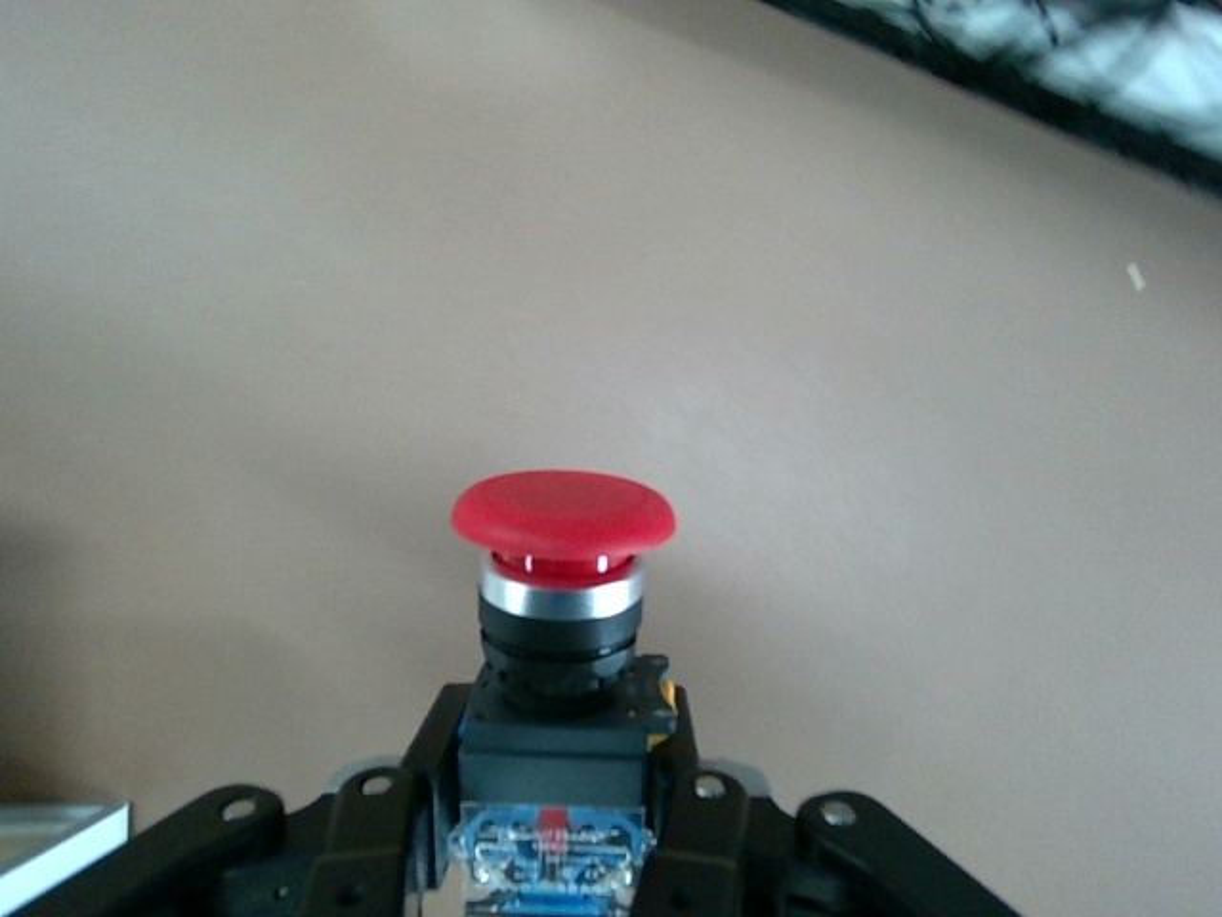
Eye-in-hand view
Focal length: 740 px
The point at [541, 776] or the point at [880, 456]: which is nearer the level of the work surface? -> the point at [880, 456]
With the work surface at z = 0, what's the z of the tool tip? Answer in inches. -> 10.2 inches
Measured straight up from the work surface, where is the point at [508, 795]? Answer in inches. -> 11.8 inches
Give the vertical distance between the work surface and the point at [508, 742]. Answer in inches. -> 11.8 inches
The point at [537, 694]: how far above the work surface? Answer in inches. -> 11.7 inches
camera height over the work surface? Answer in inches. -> 16.7 inches
